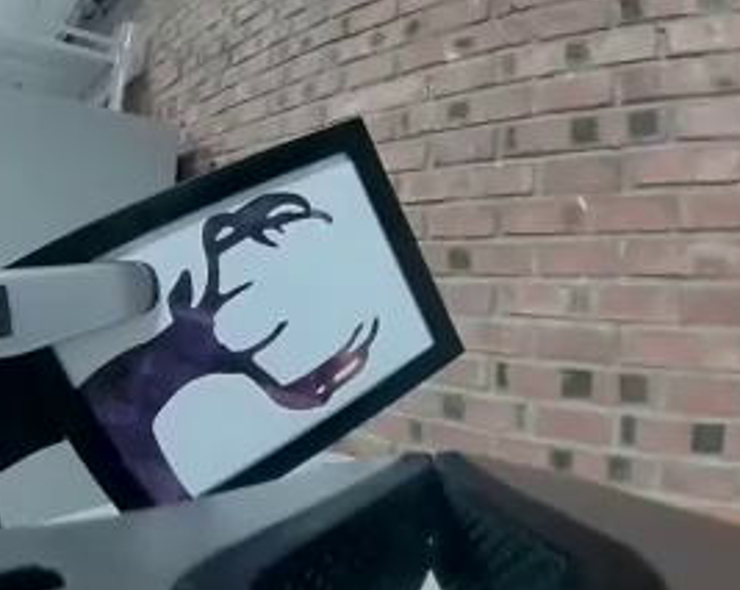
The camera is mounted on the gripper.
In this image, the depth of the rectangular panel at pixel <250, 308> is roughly 0.200 m.
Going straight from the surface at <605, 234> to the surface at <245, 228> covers 0.477 m.
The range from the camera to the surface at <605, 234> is 0.493 m.
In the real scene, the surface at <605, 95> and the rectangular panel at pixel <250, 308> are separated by 0.539 m, point to point.
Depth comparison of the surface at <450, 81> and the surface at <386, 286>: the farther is the surface at <450, 81>.
